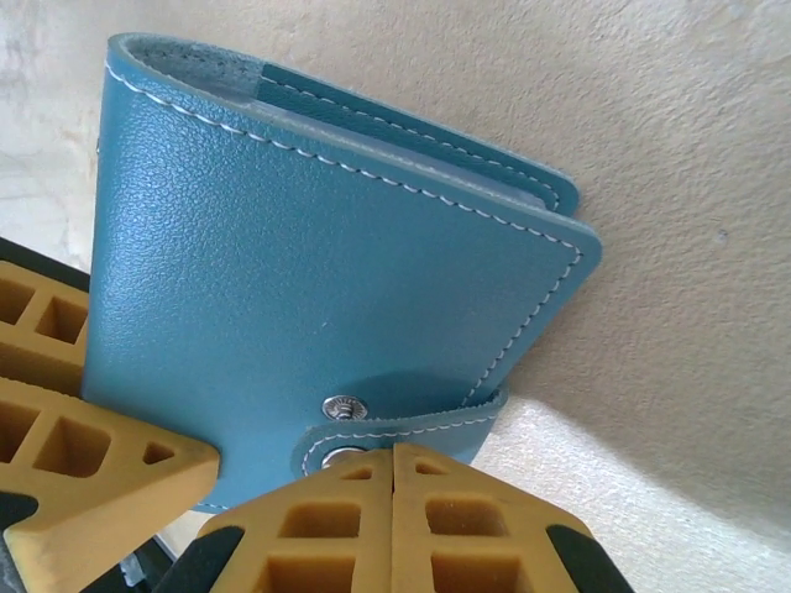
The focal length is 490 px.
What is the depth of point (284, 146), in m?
0.061
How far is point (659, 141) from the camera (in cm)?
7.8
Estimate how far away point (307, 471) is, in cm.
9.4
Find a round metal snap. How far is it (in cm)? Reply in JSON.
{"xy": [339, 407], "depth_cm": 9.1}
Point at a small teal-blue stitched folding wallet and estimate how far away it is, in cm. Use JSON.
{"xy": [305, 243], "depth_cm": 6.9}
